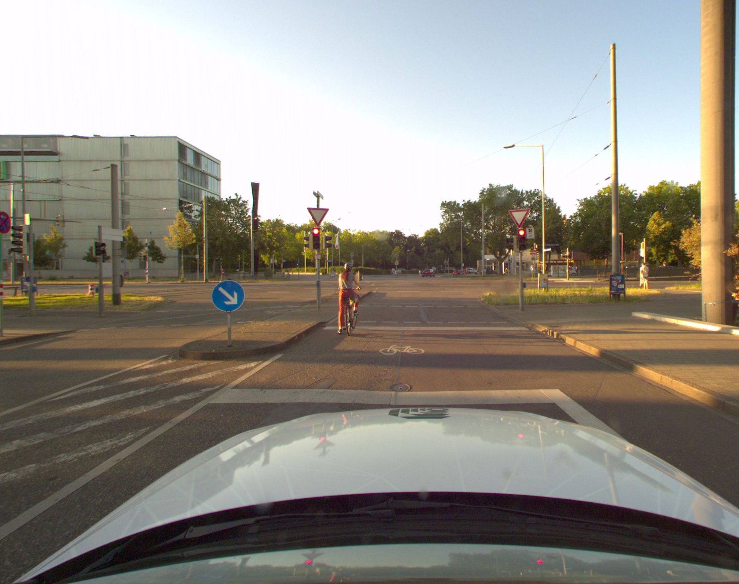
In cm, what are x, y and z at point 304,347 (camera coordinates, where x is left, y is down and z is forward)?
(125, 110, 778)

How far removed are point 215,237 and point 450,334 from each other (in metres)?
61.9

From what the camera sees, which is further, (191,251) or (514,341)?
(191,251)

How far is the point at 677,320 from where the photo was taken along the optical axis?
344 inches

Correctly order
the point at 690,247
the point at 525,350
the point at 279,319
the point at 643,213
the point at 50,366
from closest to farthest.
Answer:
the point at 525,350 < the point at 50,366 < the point at 690,247 < the point at 279,319 < the point at 643,213

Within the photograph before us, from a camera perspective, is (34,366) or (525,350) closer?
(525,350)

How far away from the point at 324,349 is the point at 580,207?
75.0 m

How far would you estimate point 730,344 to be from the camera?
6.04 metres

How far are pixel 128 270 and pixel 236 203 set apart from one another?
74.8ft

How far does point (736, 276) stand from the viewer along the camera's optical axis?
8060 mm

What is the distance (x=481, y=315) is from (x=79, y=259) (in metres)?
85.8

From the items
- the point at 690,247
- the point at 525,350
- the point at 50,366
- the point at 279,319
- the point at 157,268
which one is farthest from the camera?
the point at 157,268

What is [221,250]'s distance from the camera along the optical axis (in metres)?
64.6

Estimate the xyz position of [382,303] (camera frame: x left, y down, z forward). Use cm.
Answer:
(-69, 50, 1683)

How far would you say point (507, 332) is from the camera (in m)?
9.06

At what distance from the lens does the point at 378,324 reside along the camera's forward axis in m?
10.9

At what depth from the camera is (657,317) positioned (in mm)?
9523

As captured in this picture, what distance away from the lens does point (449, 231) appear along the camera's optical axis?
6446cm

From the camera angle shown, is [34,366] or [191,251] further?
[191,251]

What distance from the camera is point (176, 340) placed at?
9346 millimetres

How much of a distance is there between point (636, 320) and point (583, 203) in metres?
68.9

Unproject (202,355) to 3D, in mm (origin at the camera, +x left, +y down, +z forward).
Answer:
(2913, 1102, 7055)

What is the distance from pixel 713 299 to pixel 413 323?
783cm
